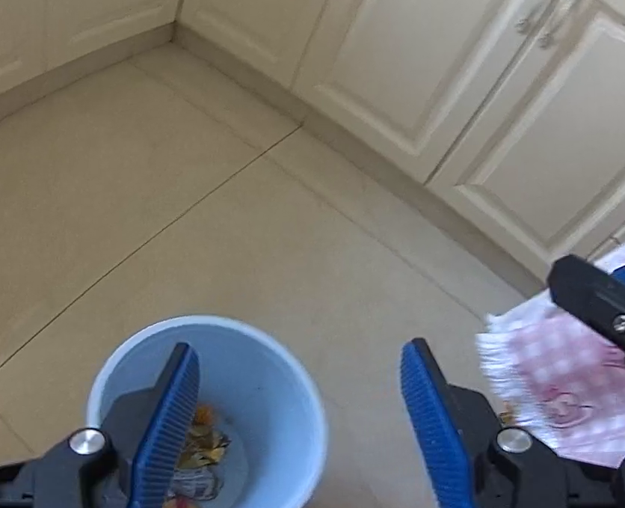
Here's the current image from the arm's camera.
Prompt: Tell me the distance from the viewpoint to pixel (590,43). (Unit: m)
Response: 0.670 meters.

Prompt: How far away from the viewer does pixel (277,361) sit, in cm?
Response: 50.4 centimeters.

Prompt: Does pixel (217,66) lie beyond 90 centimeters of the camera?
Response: Yes.

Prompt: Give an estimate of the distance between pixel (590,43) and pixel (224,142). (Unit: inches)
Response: 32.2 inches.

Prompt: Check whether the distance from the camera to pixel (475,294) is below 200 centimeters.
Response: Yes.

